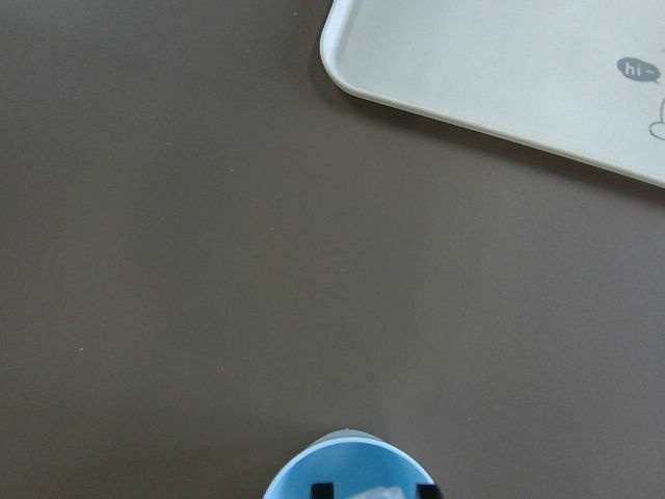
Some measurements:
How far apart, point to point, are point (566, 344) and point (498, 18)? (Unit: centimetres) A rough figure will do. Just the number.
21
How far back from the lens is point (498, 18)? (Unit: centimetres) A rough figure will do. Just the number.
32
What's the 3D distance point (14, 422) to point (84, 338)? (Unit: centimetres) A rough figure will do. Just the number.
6
